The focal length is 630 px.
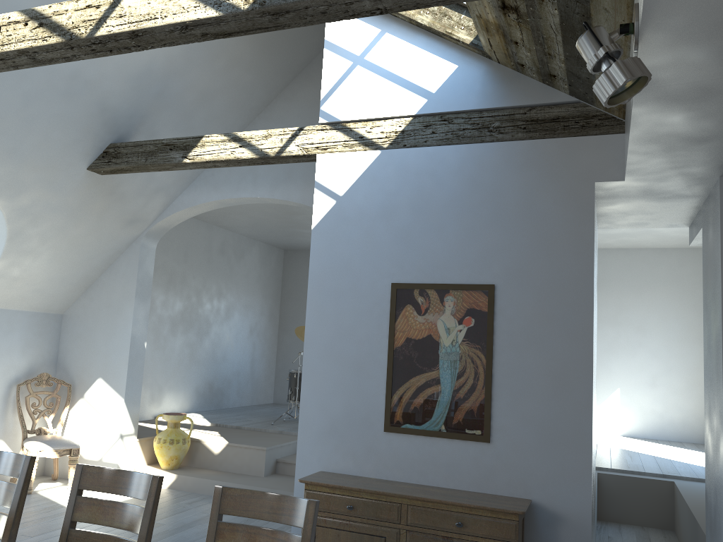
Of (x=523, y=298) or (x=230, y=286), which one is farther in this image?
(x=230, y=286)

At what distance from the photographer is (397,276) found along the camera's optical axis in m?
4.50

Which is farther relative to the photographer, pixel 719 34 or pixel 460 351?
pixel 460 351

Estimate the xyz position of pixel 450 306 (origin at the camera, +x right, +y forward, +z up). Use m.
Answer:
(0.61, 4.33, -0.25)

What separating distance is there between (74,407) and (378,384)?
4.28m

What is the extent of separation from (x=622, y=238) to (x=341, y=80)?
19.8 ft

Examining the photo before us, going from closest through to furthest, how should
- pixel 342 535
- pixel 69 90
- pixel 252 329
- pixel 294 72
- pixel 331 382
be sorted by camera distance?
pixel 342 535 → pixel 331 382 → pixel 69 90 → pixel 294 72 → pixel 252 329

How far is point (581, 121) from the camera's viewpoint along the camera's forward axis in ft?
13.8

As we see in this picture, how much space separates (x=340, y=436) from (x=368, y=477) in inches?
13.6

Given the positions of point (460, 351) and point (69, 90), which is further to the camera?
point (69, 90)

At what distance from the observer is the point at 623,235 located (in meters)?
9.02

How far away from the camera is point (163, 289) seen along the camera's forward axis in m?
8.91

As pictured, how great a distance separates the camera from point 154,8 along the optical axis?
307 cm

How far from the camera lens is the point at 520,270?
4.20m

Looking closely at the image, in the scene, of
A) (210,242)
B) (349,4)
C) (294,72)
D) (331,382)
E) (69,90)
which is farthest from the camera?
(210,242)

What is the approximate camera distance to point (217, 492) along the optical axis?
257 centimetres

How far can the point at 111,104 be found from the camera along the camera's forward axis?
536 cm

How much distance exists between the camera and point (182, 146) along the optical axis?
5.39 meters

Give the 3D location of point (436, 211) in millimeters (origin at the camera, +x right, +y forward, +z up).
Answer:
(536, 4464, 425)

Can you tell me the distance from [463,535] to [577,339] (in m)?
1.40

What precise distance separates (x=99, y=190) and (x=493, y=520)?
15.3ft

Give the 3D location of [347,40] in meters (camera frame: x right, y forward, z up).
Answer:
(-0.11, 4.93, 1.81)

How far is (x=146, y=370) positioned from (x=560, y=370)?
6.28 m
